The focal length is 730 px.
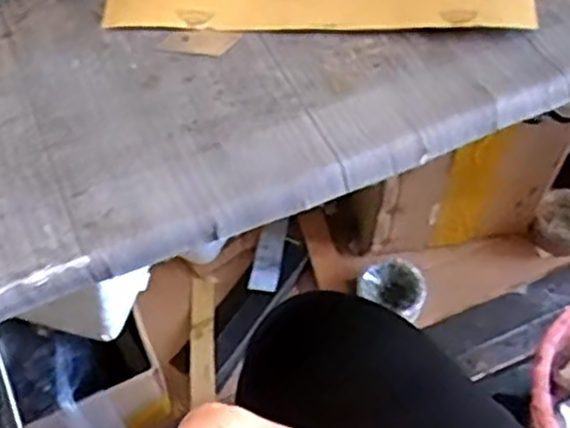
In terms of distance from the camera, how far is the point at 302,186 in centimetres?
33.8

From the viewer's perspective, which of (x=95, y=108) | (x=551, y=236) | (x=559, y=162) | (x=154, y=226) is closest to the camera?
(x=154, y=226)

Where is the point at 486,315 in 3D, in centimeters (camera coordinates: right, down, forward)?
(32.1, 16.1, 117.9)

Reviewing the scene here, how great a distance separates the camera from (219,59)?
37.9 centimetres

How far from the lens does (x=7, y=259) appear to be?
319 mm

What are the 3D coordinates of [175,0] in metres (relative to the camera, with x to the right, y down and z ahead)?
(-0.061, -0.118, 0.399)

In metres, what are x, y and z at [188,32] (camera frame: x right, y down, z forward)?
(-0.052, -0.098, 0.390)

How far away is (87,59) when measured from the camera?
0.384 metres

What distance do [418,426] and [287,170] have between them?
0.271 metres

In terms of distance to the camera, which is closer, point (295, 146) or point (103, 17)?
point (295, 146)

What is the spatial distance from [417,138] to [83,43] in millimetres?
186

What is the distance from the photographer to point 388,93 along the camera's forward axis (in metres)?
0.365

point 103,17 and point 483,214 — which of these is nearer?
point 103,17

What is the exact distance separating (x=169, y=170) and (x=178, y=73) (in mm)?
61

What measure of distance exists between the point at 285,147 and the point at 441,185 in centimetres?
64.5

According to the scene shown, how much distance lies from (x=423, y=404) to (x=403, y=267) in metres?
0.506

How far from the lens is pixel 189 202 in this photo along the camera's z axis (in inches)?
13.06

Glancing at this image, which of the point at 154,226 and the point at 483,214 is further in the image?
the point at 483,214

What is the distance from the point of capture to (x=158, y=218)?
0.328 metres

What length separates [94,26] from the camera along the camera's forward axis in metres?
0.396

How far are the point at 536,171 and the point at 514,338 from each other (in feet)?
0.729

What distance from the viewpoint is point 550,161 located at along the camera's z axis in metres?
0.968

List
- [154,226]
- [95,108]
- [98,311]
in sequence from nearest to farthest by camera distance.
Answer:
[154,226] < [95,108] < [98,311]
